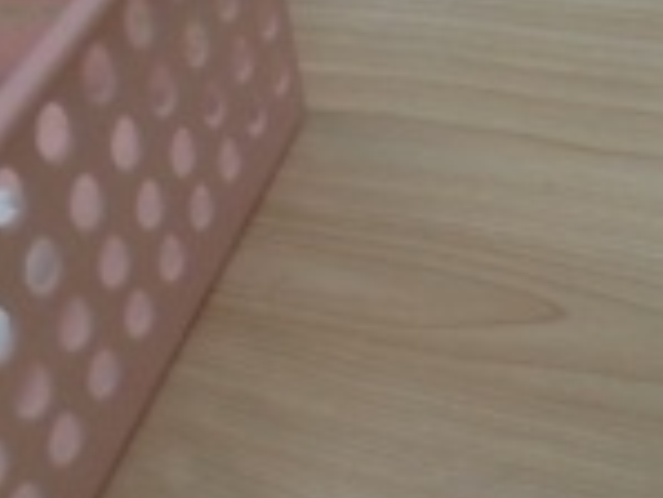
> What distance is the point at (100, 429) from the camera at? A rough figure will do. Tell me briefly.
Estimated at 0.18 m.
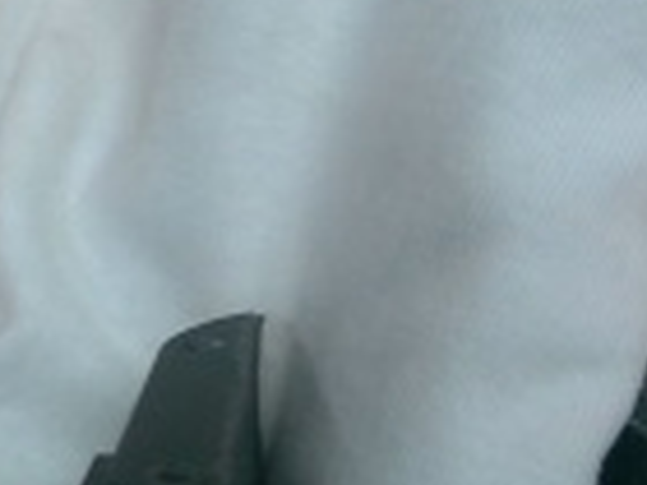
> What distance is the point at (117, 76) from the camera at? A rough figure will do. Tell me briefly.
Estimated at 0.12 m.
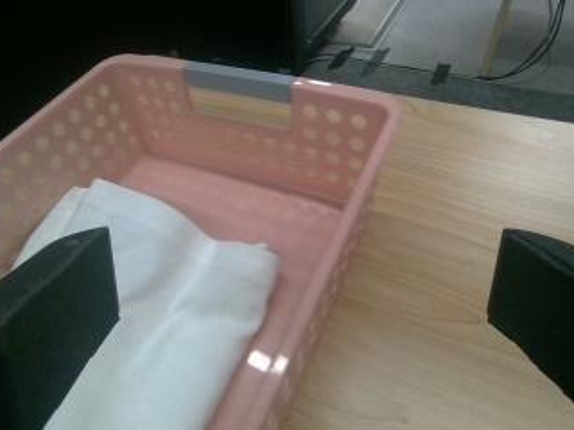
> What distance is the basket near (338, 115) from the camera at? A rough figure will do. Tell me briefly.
Estimated at 0.22 m.
